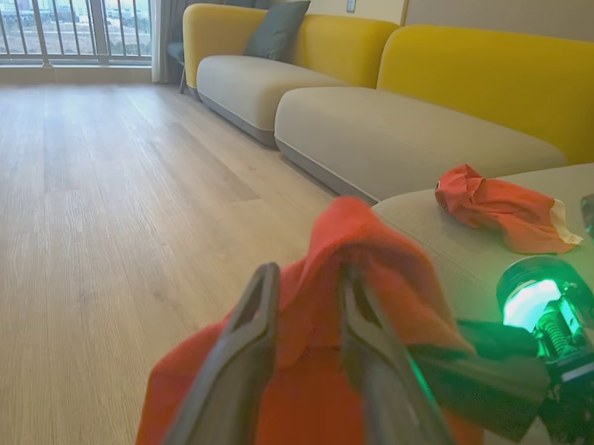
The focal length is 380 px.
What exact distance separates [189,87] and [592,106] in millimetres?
2678

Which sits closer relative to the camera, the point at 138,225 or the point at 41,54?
the point at 138,225

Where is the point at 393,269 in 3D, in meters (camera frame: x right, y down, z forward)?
(0.027, 0.013, 0.105)

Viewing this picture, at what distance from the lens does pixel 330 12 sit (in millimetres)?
2887

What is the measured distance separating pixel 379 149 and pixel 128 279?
86.6cm

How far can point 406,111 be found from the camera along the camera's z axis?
145.5 centimetres

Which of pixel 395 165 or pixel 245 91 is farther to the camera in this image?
pixel 245 91

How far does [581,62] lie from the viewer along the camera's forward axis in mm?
1334

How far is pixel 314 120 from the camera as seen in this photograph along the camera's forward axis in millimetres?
1605

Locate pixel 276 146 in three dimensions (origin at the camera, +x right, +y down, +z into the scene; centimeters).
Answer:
(-11.5, -41.9, 209.0)

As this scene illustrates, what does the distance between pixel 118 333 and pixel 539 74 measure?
168.1cm

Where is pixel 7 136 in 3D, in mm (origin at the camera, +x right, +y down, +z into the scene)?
(-1489, -445, 1992)

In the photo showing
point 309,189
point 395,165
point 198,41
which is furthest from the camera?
point 198,41

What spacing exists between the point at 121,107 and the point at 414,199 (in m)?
2.558

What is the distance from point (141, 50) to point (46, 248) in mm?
3372

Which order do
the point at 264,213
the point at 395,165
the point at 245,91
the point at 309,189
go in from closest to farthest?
the point at 395,165
the point at 264,213
the point at 309,189
the point at 245,91

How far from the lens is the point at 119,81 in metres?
3.513

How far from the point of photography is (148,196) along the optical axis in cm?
149.1

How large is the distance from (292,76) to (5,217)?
1455mm

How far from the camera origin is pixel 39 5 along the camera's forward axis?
3.305m

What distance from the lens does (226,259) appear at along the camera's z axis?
44.80 inches

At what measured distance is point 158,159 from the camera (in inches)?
72.33

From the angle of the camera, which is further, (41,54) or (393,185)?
(41,54)
